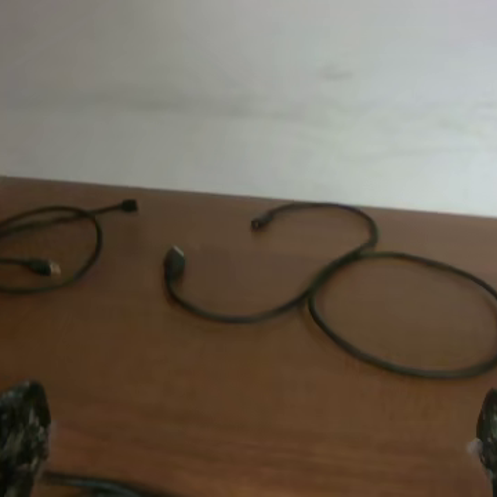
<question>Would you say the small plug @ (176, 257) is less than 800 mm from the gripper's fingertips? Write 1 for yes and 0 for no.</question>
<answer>1</answer>
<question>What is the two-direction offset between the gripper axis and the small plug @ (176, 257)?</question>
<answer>102 mm left / 142 mm down</answer>
